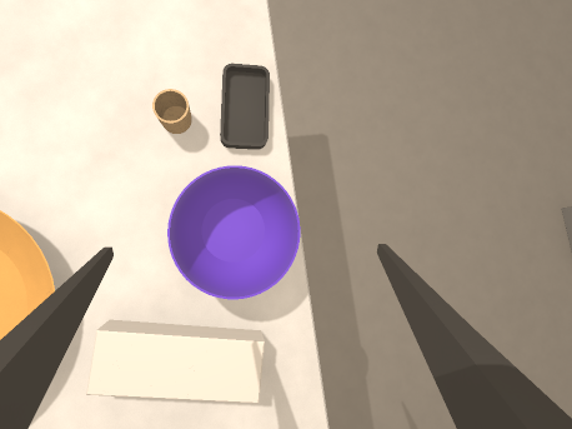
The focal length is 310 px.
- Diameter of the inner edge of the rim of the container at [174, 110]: 2.7 cm
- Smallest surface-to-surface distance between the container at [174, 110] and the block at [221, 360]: 17.6 cm
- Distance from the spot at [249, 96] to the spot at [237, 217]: 12.2 cm
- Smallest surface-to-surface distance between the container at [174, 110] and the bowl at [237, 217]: 5.6 cm
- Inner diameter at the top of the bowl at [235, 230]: 10.1 cm
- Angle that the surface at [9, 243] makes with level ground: 30 deg
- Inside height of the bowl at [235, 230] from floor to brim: 5.0 cm
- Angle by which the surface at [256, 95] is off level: 0 deg
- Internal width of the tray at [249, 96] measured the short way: 4.0 cm
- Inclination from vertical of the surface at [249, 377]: 90 deg
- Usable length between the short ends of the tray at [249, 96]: 7.6 cm
